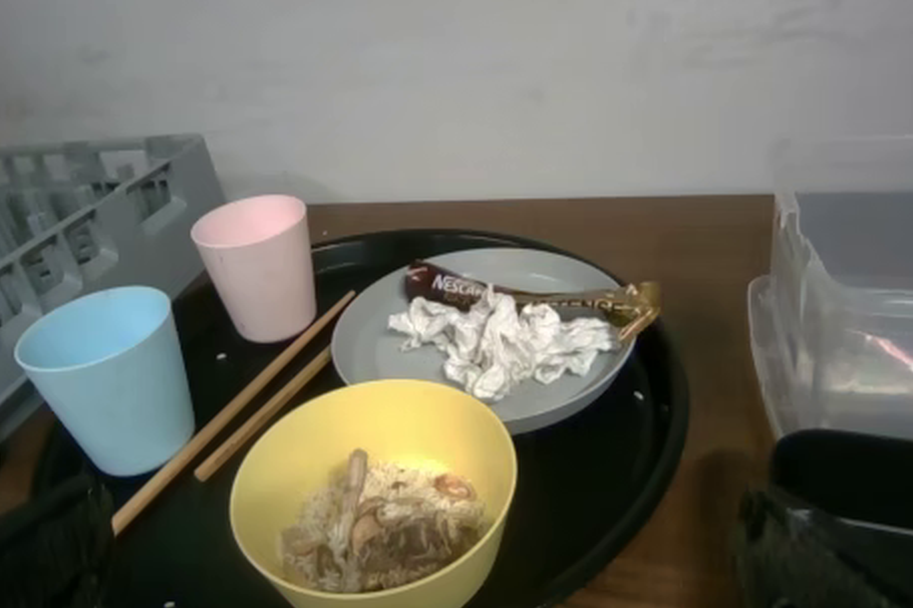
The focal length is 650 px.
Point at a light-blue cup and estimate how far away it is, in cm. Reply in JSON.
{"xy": [105, 362], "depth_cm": 30.6}
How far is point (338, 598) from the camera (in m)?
0.216
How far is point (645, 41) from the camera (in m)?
0.539
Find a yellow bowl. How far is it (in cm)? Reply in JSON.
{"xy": [420, 424], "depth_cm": 32.3}
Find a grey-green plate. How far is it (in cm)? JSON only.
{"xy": [532, 271], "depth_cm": 46.5}
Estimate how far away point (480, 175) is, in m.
0.633
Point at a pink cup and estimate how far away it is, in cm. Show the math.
Position in the image: (265, 312)
Endpoints: (245, 200), (265, 341)
Size in the image = sqrt((265 - 245)^2 + (341 - 200)^2) = 142 px
True size: about 10.0 cm
Depth = focal length * true size / size in the image = 650 * 10.0 / 142 = 45.8 cm
